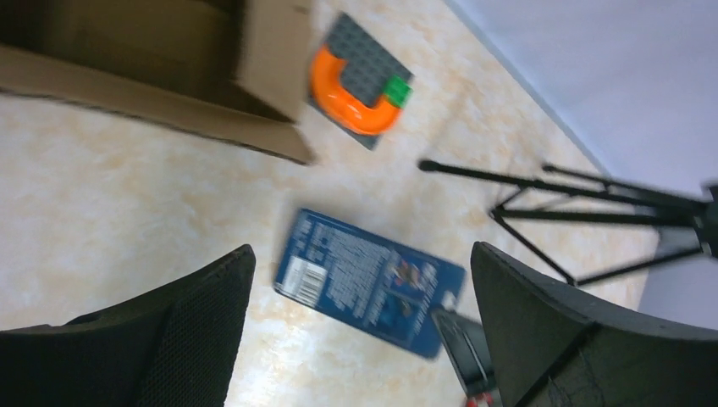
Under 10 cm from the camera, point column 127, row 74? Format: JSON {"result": false}
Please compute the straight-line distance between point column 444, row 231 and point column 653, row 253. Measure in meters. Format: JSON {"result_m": 0.635}
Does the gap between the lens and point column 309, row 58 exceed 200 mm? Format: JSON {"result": true}
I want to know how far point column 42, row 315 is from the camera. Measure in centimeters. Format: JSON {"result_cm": 33.6}
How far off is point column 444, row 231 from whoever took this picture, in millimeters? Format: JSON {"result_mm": 556}
